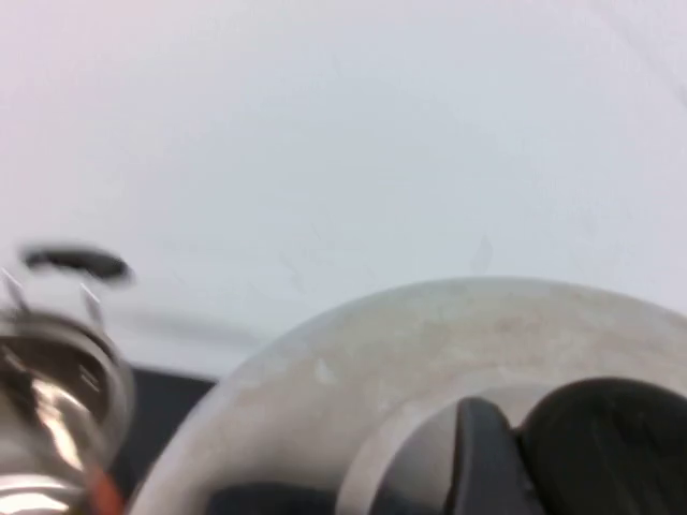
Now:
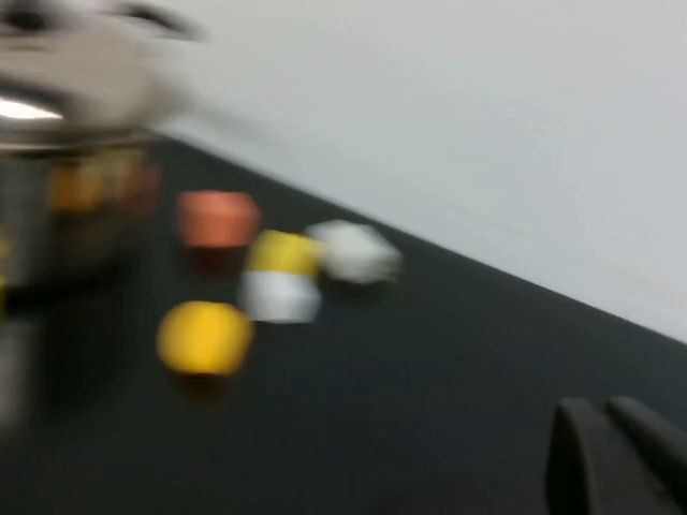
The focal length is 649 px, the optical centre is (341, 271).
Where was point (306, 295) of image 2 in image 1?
out of view
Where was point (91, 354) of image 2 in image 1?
out of view
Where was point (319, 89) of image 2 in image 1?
[374, 269]
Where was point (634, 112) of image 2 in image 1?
out of view
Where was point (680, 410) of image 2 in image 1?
out of view
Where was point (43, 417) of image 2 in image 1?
out of view
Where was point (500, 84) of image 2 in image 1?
[625, 210]
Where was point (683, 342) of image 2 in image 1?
out of view
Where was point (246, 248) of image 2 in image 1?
out of view
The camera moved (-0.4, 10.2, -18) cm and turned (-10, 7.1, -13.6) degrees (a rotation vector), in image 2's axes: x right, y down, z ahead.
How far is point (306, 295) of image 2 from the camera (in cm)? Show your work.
In image 1: out of view, so can't triangulate
Depth ≈ 56.6 cm
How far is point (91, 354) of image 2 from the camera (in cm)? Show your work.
In image 1: out of view, so can't triangulate
Depth ≈ 43.7 cm
